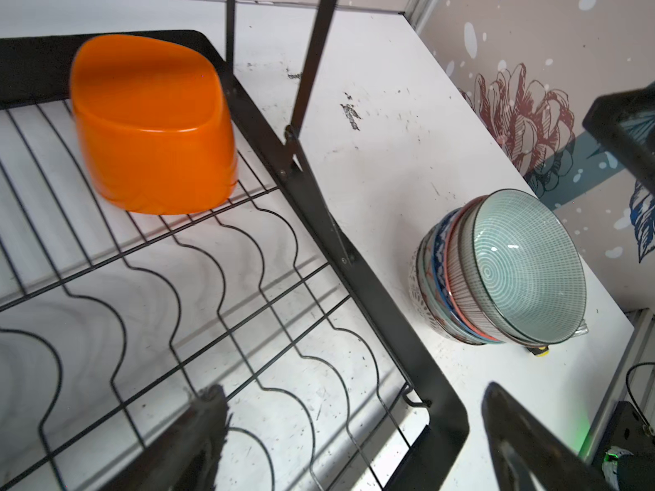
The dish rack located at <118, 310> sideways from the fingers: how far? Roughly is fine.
161 mm left
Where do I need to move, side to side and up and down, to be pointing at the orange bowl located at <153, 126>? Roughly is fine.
124 mm left, 66 mm up
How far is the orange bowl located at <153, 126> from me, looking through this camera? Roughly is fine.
roughly 177 mm
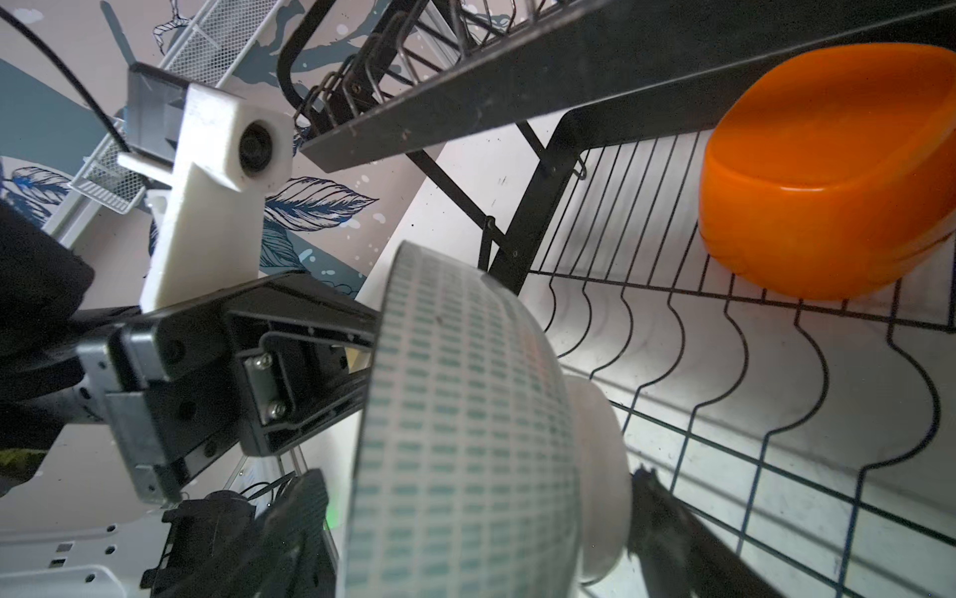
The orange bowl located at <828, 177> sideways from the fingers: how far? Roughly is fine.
162 mm right
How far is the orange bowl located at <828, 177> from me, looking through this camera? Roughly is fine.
roughly 152 mm
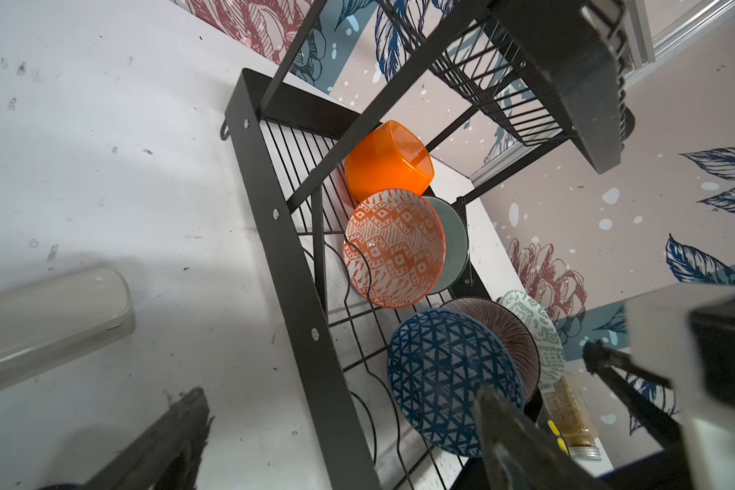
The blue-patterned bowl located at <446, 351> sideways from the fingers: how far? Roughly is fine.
100 mm right
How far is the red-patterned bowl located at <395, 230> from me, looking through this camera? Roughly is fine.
roughly 332 mm
